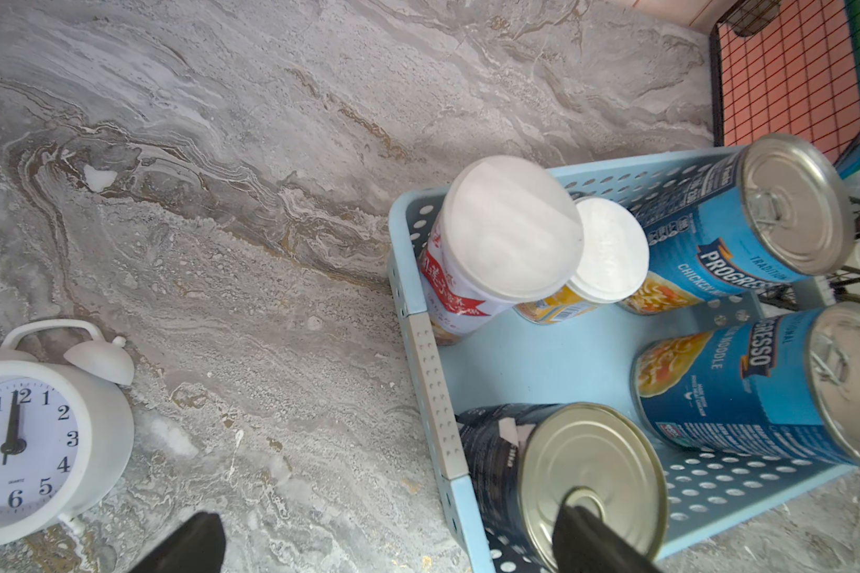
Please say whether the white-lidded can at (x=500, y=254) lies to the right of the robot's hand. Format: JSON -> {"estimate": true}
Along the approach vector, what's the offset from the TCP to the white-lidded can at (x=500, y=254)? (in mm) Format: JSON -> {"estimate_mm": 85}
which one closer to gripper, the dark can at (x=546, y=454) or the basket at (x=563, y=363)? Format: JSON -> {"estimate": "dark can"}
